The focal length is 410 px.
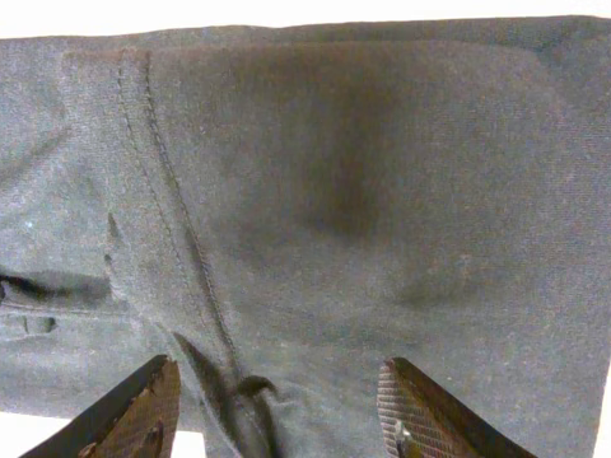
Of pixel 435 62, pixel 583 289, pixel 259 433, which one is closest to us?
pixel 435 62

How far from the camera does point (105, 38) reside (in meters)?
0.137

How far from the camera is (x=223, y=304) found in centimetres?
16.1

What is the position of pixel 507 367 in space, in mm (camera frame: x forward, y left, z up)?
(173, -82, -56)

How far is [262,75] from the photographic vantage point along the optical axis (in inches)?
5.06

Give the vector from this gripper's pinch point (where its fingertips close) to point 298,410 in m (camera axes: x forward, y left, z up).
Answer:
(0.094, -0.003, -0.048)

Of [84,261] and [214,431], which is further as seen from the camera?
[214,431]

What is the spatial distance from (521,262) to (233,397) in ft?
0.432

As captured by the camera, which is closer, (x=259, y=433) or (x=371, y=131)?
(x=371, y=131)

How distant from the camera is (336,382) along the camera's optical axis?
0.179m

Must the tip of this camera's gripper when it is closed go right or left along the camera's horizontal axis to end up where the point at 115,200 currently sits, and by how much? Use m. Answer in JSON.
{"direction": "left", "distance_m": 0.062}

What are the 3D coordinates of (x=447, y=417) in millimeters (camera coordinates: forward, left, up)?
(66, -22, -29)

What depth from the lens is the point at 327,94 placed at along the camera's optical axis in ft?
0.433

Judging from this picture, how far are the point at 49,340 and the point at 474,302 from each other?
184 millimetres

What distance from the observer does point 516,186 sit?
0.481 feet

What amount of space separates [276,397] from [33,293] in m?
0.115

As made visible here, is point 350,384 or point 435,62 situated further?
point 350,384

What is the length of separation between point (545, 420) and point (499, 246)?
0.292 feet

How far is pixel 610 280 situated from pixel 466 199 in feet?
0.213

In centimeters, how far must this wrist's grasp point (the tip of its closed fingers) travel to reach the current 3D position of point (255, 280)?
6.5

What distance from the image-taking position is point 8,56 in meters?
0.133

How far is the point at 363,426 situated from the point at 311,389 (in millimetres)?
31

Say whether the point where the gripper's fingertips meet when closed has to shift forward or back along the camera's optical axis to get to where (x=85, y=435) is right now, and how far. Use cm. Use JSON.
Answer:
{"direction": "back", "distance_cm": 3.8}

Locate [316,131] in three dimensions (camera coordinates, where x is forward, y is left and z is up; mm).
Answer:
(136, -3, 32)

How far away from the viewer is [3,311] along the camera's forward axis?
0.536ft

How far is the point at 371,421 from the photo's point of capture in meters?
0.188

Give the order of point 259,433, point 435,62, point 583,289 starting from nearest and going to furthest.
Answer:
point 435,62
point 583,289
point 259,433
